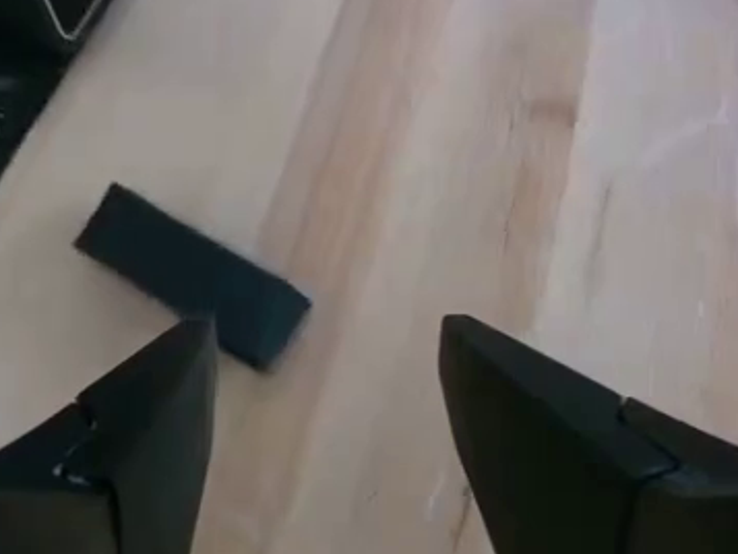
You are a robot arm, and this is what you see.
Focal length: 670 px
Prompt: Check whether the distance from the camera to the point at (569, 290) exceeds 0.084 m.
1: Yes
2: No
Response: 1

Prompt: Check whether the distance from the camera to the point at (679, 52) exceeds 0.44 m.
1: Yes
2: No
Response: 2

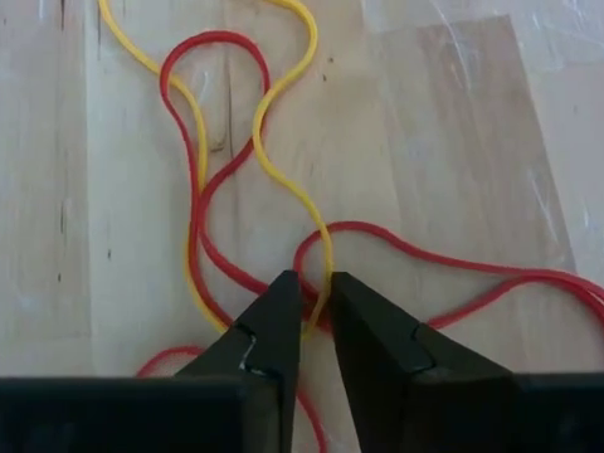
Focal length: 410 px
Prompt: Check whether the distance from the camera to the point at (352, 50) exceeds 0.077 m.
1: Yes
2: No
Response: 1

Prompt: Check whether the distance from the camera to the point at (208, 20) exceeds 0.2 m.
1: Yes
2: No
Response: 2

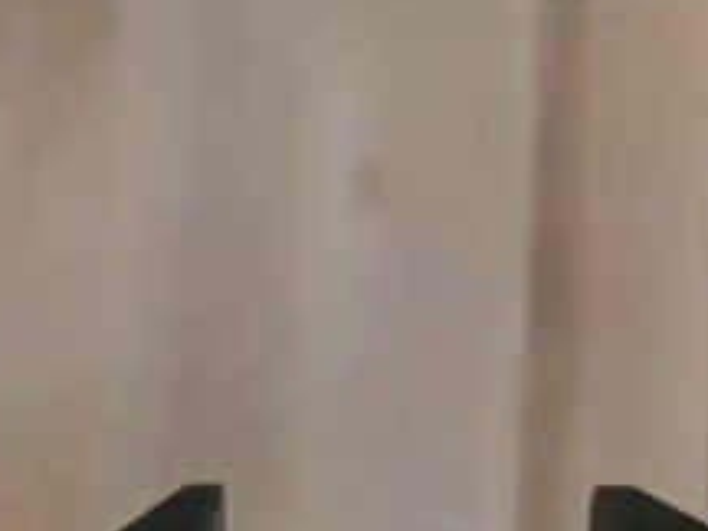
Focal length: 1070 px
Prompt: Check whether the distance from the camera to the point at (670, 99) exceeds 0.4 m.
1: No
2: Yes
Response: 1

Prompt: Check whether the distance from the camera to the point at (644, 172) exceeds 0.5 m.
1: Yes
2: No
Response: 2

